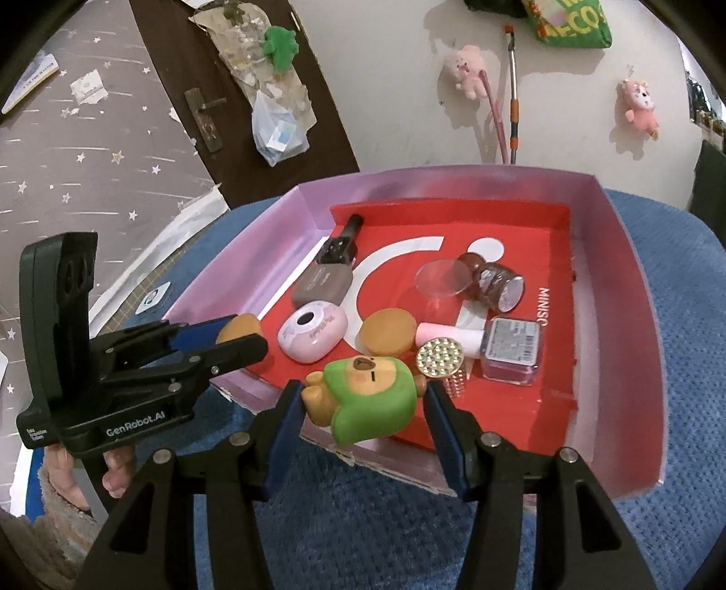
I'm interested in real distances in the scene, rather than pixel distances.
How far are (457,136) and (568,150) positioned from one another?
51.3cm

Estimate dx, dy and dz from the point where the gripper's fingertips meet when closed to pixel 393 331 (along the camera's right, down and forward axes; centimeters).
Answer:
(1.8, -2.6, 5.1)

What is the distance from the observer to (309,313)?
0.669 feet

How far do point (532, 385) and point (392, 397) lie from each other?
0.09m

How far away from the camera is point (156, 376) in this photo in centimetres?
11.1

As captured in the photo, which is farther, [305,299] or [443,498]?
[305,299]

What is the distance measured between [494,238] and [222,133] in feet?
3.04

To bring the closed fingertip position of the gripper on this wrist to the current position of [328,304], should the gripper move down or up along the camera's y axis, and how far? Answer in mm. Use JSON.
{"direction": "up", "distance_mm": 44}

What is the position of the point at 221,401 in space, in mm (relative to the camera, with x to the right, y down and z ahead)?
(-122, 74, 208)

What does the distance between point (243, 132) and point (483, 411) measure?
1.06m

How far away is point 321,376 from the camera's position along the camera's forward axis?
0.12 metres

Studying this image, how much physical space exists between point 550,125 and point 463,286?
1.18 m

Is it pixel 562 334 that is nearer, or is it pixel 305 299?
pixel 562 334

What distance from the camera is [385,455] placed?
14.1 cm

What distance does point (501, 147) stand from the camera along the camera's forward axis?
34.98 inches

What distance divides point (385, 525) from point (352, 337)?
5.29 inches

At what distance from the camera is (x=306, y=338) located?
0.19 meters

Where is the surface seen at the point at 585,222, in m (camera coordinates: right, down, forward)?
(0.185, -0.078, 0.169)

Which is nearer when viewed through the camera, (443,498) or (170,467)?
(170,467)

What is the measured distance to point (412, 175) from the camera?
23.3 centimetres

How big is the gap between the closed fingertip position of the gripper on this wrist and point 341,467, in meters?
0.06

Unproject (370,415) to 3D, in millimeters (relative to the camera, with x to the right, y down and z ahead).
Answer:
(3, 38, 102)

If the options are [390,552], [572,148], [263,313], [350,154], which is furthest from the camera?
[350,154]

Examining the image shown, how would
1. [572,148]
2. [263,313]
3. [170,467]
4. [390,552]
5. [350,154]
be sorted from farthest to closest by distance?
[350,154] > [572,148] > [263,313] > [390,552] > [170,467]

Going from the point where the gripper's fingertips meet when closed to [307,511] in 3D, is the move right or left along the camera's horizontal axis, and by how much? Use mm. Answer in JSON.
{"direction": "left", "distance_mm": 34}

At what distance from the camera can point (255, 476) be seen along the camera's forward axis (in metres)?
0.06

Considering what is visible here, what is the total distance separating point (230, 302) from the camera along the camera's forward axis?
10.15 inches
